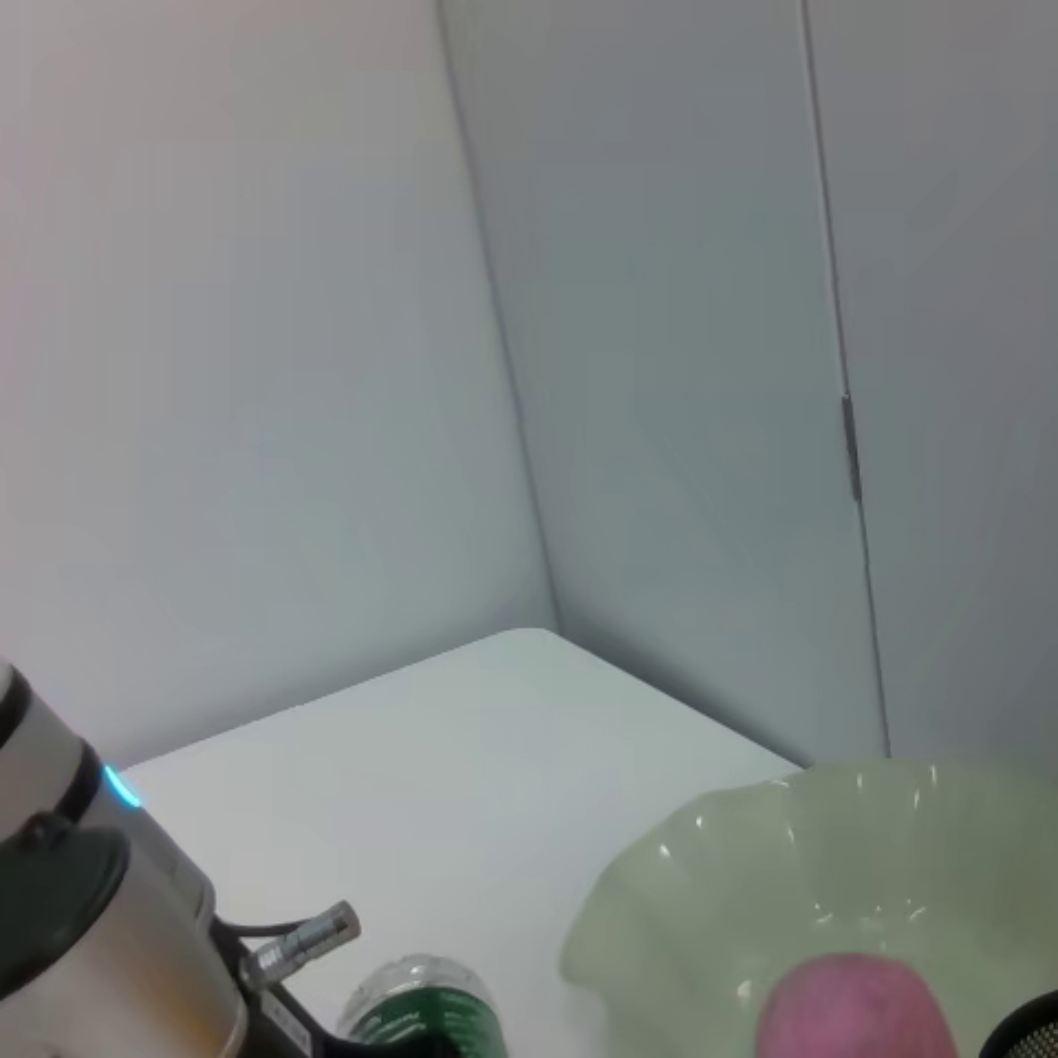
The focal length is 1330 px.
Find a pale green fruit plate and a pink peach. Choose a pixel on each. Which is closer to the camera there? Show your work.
Pale green fruit plate: pixel (887, 882), depth ≈ 56.1 cm
Pink peach: pixel (858, 1015), depth ≈ 42.6 cm
Comparison: 42.6 < 56.1
Closer: pink peach
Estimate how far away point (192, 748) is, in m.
0.847
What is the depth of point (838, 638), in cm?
63.8
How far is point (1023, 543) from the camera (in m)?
0.504
